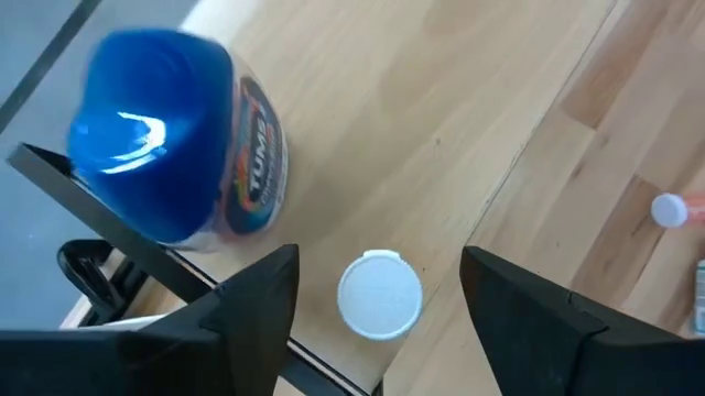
Which side of the fingers is the white-capped bottle @ (380, 294) on, and how far over?
0.2 centimeters to the left
Find the distance between the white-capped bottle @ (380, 294) and the camera.
roughly 11.0 centimeters
